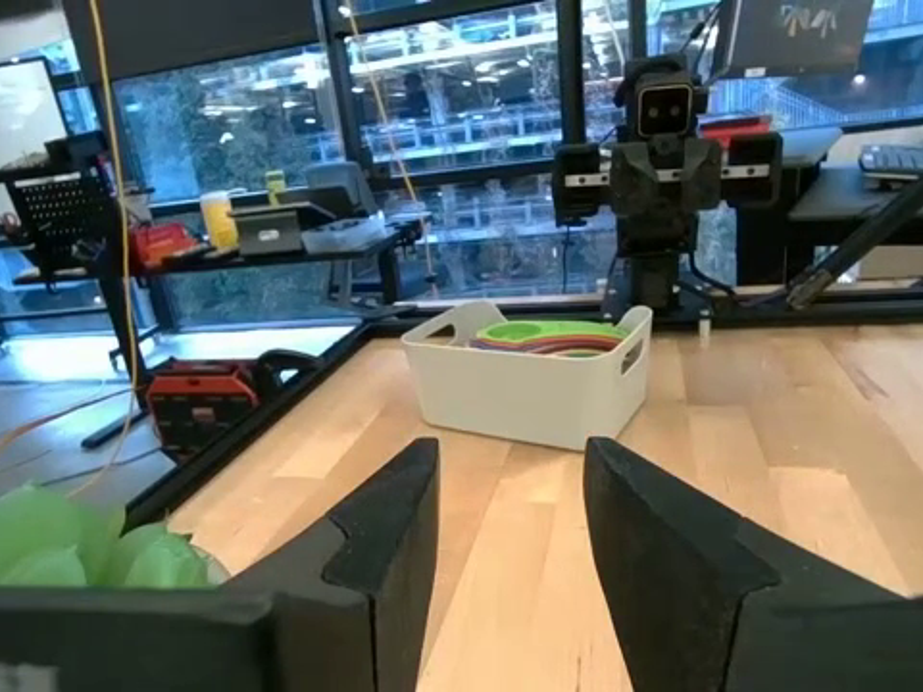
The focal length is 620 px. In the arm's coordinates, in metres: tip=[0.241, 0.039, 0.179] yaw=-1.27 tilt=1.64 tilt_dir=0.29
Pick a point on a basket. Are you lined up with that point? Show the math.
Basket: pixel (525, 396)
Going straight down, the gripper lands: below the picture
Error right in the picture ≈ 0.037 m
Error up in the picture ≈ 0.359 m
Picture right, in the arm's axes = (cos(yaw), sin(yaw)) = (cos(-1.27), sin(-1.27)) = (0.296, -0.955)
Picture up, in the arm's axes = (-sin(yaw), cos(yaw)) = (0.955, 0.296)
Move = error right × picture right + error up × picture up = 0.037 × (0.296, -0.955) + 0.359 × (0.955, 0.296) = (0.354, 0.071) m
Target = tip + move = (0.241, 0.039) + (0.354, 0.071) = (0.595, 0.110) m
Length of the move = √(0.354² + 0.071²) = 0.361 m
Lined up (within 0.02 m)? 0.361 ≥ 0.02, so no
